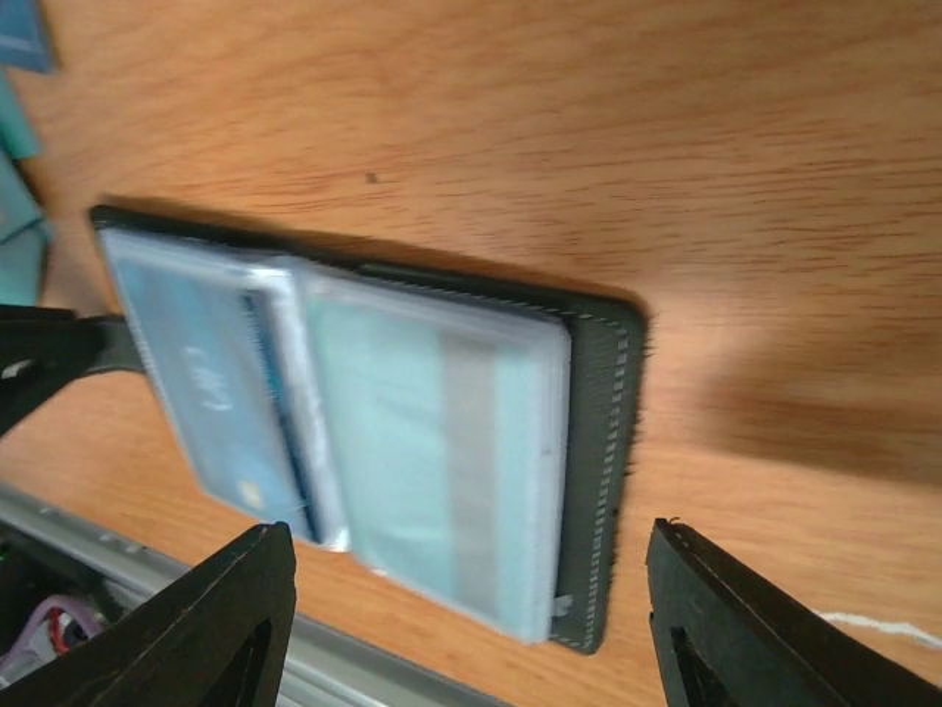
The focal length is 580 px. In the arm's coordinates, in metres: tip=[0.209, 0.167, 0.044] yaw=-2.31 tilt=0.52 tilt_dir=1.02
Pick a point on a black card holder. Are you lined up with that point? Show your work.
Black card holder: pixel (607, 327)
Spot straight below the gripper: (533, 463)
Gap right in the picture: about 0.008 m
Gap up in the picture: about 0.029 m
Picture right, in the arm's axes = (cos(yaw), sin(yaw)) = (cos(-2.31), sin(-2.31)) = (-0.674, -0.739)
Picture up, in the arm's axes = (-sin(yaw), cos(yaw)) = (0.739, -0.674)
Move = gap right * picture right + gap up * picture up = 0.008 * (-0.674, -0.739) + 0.029 * (0.739, -0.674) = (0.016, -0.025) m
Target = tip + move = (0.209, 0.167) + (0.016, -0.025) = (0.225, 0.142) m
Distance to move = sqrt(0.016^2 + (-0.025)^2) = 0.030 m
Lined up (within 0.02 m)? 0.030 >= 0.02, so no
